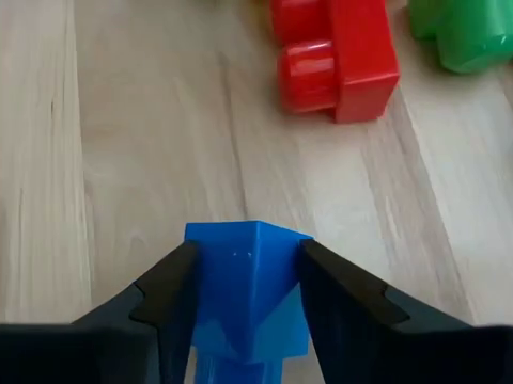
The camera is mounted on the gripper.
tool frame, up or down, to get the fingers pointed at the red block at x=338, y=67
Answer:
up
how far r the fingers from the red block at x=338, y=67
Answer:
roughly 6.6 centimetres
